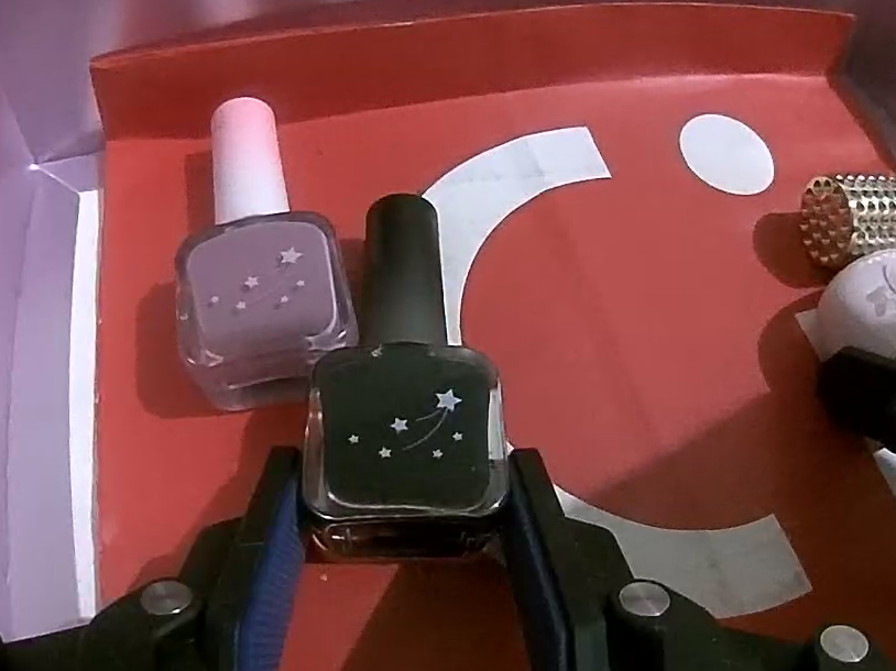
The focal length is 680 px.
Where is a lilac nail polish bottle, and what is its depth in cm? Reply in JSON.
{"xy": [262, 296], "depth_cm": 13.1}
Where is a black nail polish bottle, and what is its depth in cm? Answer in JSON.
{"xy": [403, 455], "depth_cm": 11.0}
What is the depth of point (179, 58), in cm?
16.0
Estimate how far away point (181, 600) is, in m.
0.076
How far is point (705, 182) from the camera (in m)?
0.182
